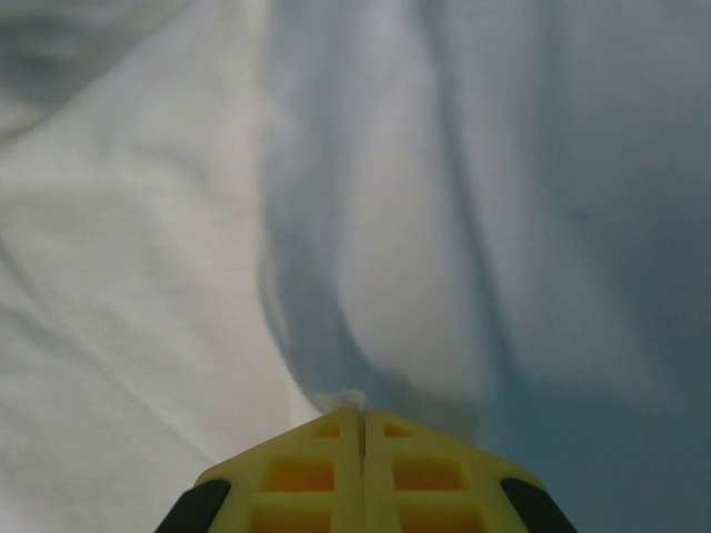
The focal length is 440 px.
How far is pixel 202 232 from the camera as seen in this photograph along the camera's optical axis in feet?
0.40

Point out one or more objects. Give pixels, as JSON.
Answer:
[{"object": "white t-shirt", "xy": [346, 401]}]

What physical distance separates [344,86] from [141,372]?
0.10 metres

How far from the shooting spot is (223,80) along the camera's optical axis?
12.6 centimetres

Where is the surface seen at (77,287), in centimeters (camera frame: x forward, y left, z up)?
(11.8, 7.7, -0.4)

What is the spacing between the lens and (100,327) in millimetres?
117

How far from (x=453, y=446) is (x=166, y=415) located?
79 millimetres

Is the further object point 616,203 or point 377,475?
point 616,203

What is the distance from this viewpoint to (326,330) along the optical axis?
11.8 cm

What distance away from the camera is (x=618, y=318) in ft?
0.40

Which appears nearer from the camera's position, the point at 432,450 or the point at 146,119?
the point at 432,450

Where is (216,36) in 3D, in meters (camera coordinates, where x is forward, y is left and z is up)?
(0.127, 0.042, 0.069)

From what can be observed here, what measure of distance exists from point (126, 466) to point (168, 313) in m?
0.04

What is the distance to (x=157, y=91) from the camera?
12.5 centimetres

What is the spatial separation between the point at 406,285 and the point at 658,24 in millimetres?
111

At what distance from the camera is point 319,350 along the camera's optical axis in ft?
0.39

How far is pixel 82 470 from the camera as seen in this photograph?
11.2 centimetres
